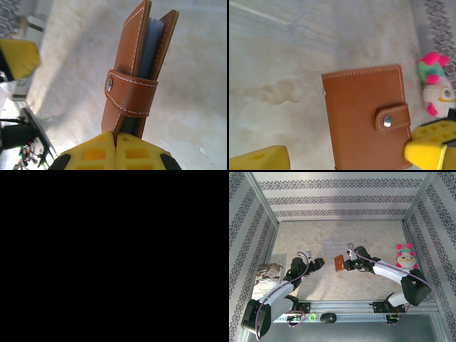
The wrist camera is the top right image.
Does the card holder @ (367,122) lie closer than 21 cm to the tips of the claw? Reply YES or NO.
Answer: YES
